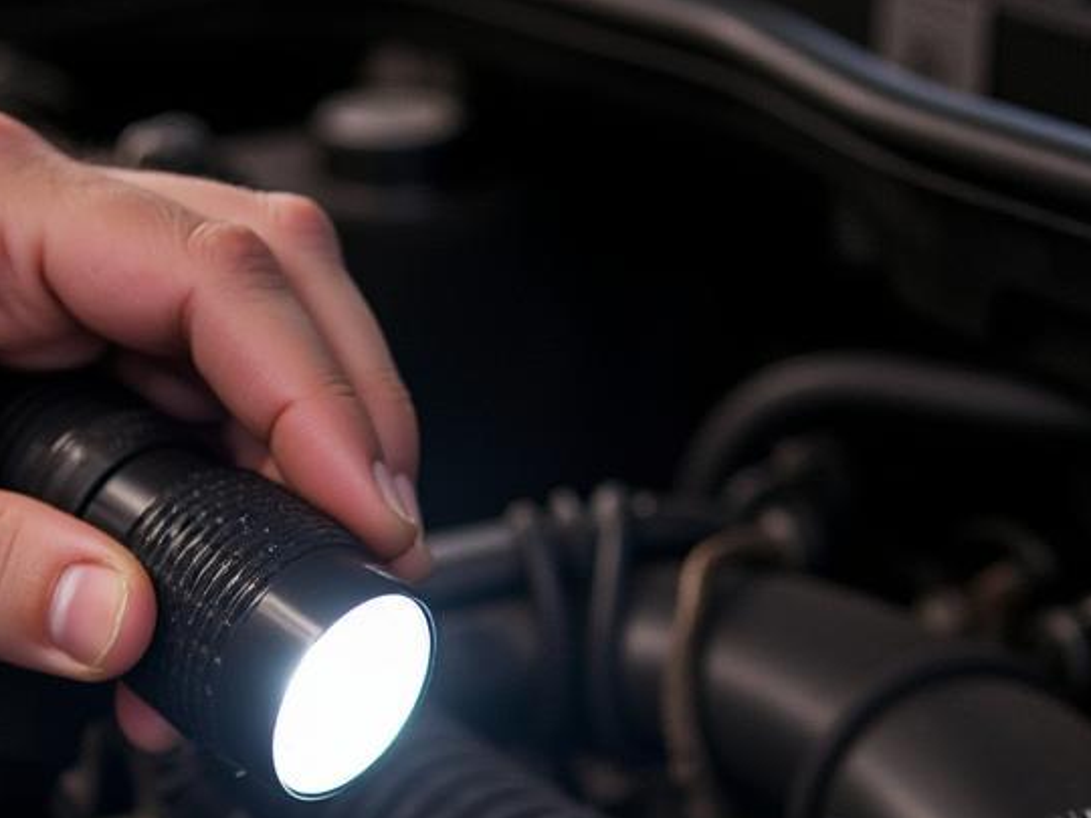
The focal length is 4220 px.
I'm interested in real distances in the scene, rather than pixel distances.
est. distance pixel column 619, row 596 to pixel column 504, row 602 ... 1 inch
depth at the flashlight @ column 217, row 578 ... 27 inches
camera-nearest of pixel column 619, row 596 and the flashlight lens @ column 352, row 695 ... The flashlight lens @ column 352, row 695
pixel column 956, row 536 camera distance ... 38 inches
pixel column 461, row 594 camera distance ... 33 inches
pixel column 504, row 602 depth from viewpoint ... 34 inches
